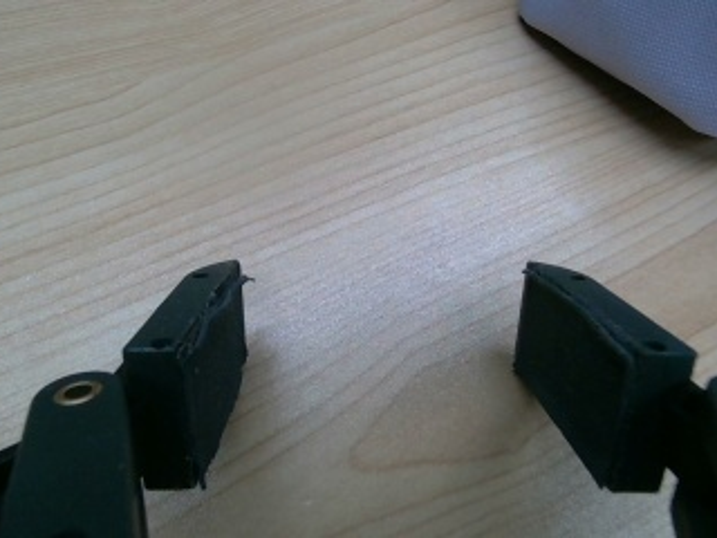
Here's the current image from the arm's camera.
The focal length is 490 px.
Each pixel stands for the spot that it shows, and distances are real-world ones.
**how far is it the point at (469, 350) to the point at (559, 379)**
3.2 cm

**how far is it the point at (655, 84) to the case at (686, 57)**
0.9 cm

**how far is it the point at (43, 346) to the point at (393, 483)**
8.2 cm

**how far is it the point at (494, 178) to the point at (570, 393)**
7.4 cm

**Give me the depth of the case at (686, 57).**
12.8 cm

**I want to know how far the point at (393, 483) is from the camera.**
9.5 cm

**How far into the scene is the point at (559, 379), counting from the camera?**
7.8 cm

